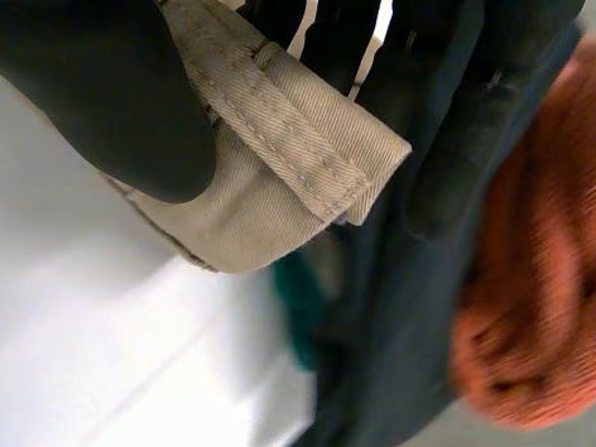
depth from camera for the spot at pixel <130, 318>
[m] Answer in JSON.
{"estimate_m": 0.216}
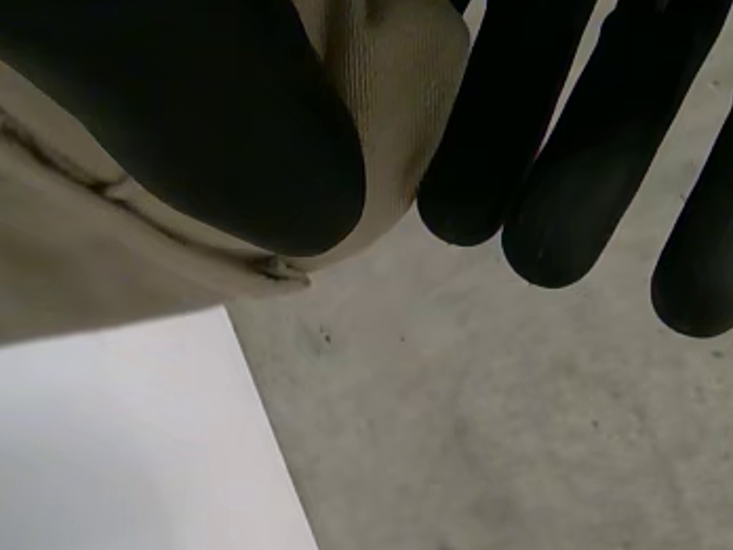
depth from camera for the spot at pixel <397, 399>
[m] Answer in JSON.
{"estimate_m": 0.694}
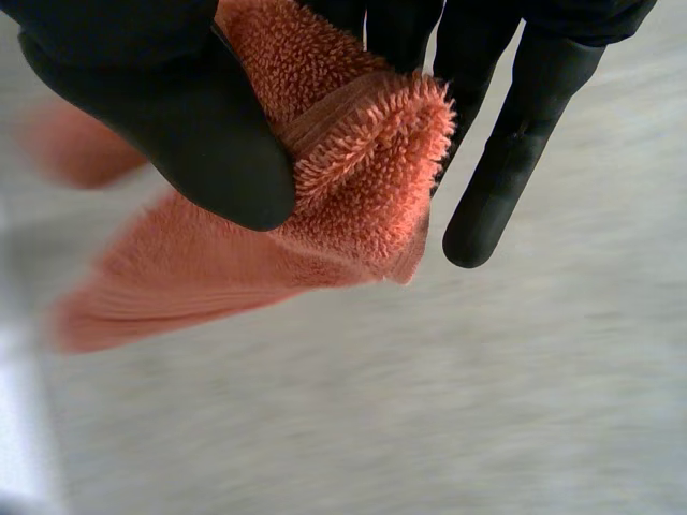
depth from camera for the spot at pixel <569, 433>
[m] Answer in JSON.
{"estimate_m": 0.650}
